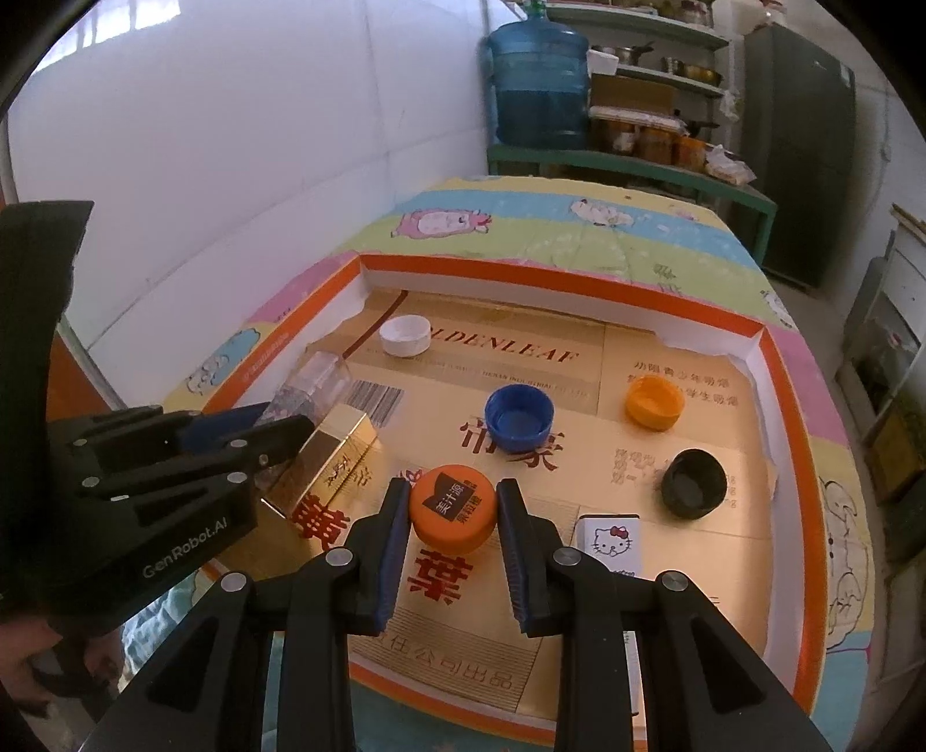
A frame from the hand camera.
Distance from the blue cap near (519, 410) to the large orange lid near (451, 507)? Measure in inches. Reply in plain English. It's about 2.7in.
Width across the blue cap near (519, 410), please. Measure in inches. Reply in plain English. That'd be about 1.2in.
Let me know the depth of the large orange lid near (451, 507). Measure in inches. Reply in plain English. I'd say 4.3in.
